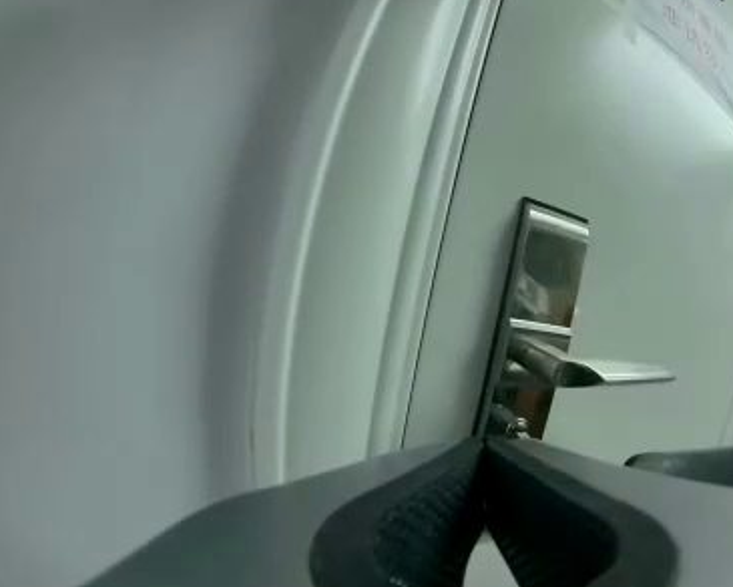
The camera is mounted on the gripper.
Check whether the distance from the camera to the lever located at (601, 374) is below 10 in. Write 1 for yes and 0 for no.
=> 1
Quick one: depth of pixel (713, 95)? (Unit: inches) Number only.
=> 7.5
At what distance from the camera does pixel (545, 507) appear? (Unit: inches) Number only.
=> 2.3
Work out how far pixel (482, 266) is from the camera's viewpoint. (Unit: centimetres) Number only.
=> 21.9
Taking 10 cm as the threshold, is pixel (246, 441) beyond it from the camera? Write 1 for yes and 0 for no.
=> 1
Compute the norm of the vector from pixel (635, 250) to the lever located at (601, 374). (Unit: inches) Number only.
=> 6.3
